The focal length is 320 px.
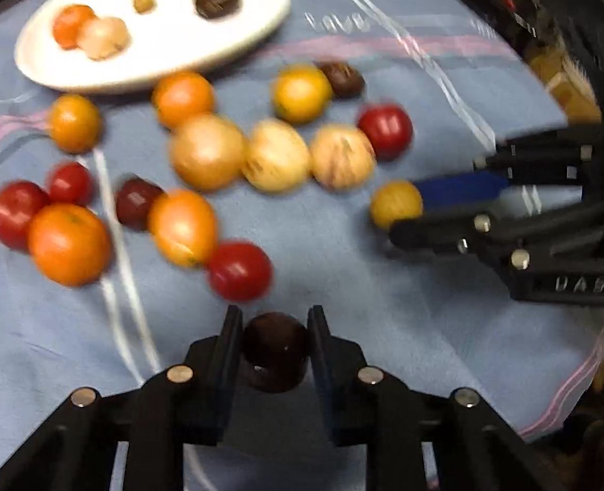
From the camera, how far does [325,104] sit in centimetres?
19.6

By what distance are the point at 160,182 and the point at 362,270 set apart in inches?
5.13

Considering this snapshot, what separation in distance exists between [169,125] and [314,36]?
164 mm

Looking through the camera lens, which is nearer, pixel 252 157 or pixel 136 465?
pixel 136 465

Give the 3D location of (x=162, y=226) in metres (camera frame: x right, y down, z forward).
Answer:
(-0.065, -0.009, 0.140)

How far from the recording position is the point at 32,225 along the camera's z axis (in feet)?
0.40

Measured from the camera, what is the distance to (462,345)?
0.17 metres

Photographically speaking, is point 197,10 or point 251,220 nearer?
point 251,220

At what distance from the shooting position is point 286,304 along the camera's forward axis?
0.17 meters

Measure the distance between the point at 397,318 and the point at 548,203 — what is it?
7.99 inches

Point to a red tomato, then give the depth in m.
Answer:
(240,270), 0.145 m

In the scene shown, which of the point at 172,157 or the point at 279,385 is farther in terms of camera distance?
the point at 172,157

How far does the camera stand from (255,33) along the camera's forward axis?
0.617 ft

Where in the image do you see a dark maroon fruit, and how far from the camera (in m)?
(274, 351), 0.112 m

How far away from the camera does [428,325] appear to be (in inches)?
6.92

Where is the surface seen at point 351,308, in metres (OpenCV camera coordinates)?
(0.027, 0.034, 0.172)

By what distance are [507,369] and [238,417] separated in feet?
0.57

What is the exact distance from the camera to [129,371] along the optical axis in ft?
0.45

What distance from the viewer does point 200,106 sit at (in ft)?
0.57
